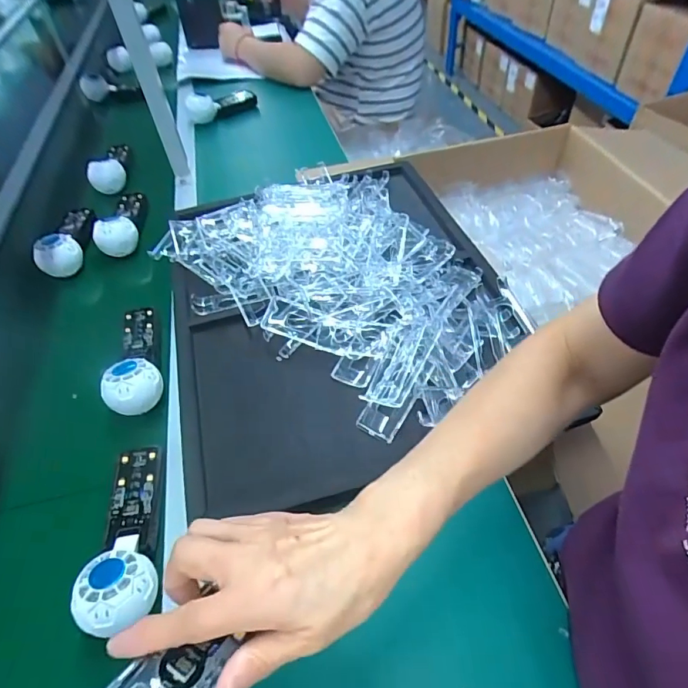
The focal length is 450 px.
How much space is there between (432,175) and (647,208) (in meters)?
0.495

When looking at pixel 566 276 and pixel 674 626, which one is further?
pixel 566 276

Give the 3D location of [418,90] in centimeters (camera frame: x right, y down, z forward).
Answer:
(22.5, -76.3, 136.5)

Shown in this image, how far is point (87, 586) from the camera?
364 mm

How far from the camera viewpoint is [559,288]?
765 millimetres

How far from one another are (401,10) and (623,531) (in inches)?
52.95

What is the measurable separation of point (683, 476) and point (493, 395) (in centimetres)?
11.7

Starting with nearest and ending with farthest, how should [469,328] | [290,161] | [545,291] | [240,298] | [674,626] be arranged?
[674,626], [469,328], [240,298], [545,291], [290,161]

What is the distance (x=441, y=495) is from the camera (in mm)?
270

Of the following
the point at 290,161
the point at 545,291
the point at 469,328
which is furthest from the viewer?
the point at 290,161

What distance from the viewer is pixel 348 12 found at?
1141 millimetres

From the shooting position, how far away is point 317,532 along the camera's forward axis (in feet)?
0.849

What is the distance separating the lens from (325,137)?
129.7 centimetres

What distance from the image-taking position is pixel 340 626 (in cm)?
23.5

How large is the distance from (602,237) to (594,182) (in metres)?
0.209

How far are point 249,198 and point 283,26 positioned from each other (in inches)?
45.01

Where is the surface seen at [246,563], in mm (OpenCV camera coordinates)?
(-52, 117, 243)

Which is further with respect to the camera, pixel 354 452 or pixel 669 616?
pixel 354 452

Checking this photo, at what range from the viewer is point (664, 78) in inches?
60.44

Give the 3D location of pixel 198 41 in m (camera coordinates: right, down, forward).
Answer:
(-0.493, -1.028, 1.541)

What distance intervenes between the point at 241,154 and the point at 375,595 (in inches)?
48.18

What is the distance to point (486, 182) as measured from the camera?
971mm

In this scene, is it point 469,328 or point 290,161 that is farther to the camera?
point 290,161
